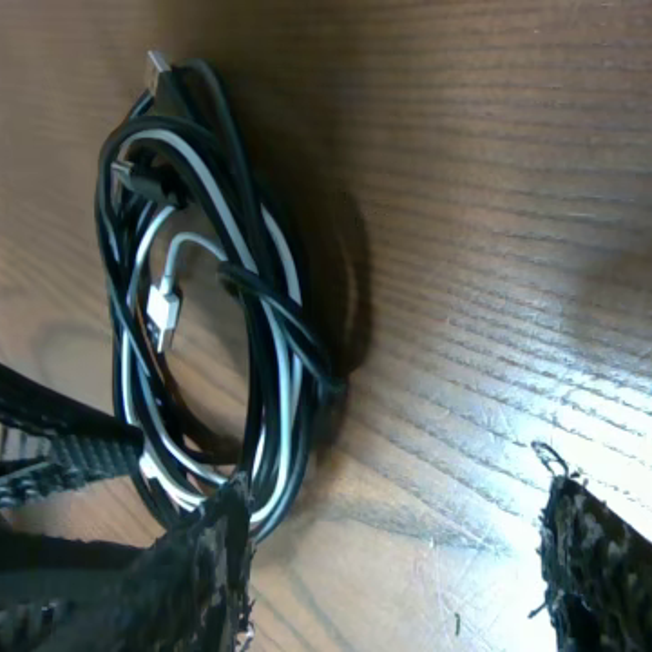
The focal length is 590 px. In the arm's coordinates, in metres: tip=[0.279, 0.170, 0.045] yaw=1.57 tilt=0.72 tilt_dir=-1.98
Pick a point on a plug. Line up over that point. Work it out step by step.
Plug: at (162, 297)
Where the gripper would land: (538, 439)
Gap right in the image ~ -0.152 m
Gap up in the image ~ 0.023 m
Image right, in the arm's axes = (cos(yaw), sin(yaw)) = (cos(1.57), sin(1.57)) = (0.001, 1.000)
Image up, in the arm's axes = (-sin(yaw), cos(yaw)) = (-1.000, 0.001)
Move = gap right * image right + gap up * image up = -0.152 * (0.001, 1.000) + 0.023 * (-1.000, 0.001) = (-0.023, -0.152) m
New position = tip + move = (0.279, 0.170) + (-0.023, -0.152) = (0.256, 0.018) m
Distance to move = sqrt((-0.023)**2 + (-0.152)**2) = 0.154 m
Lined up to begin with (within 0.02 m)? 0.154 >= 0.02, so no
